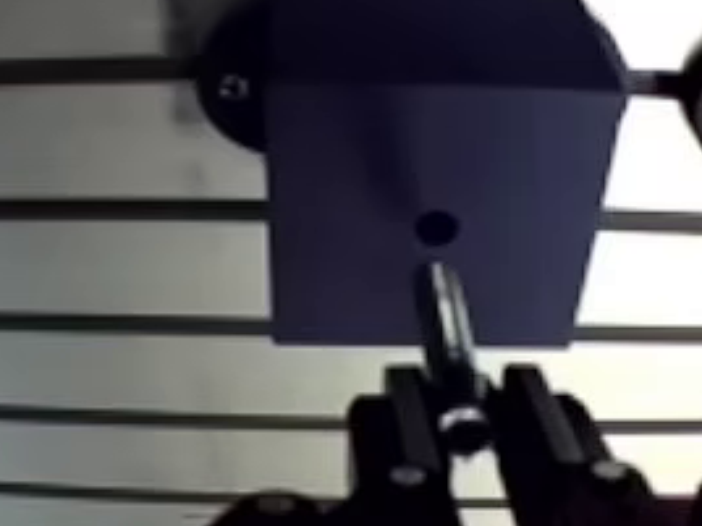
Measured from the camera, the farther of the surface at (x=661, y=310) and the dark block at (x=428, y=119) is the surface at (x=661, y=310).
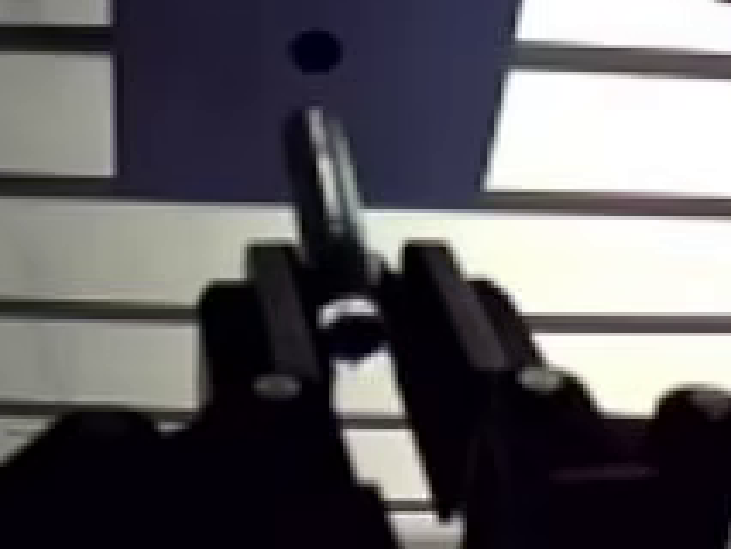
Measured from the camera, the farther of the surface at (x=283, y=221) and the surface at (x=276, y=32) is the surface at (x=283, y=221).
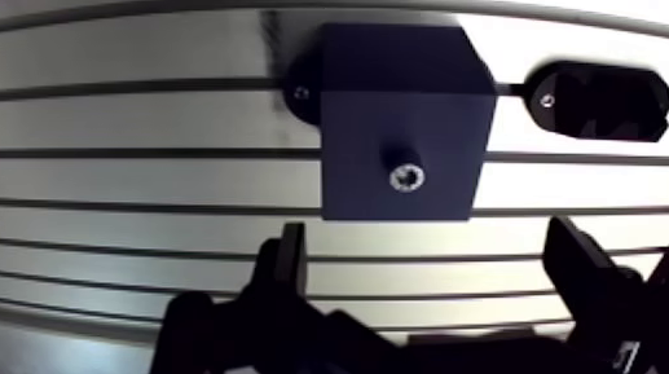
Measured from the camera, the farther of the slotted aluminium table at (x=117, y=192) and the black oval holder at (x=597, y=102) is the slotted aluminium table.
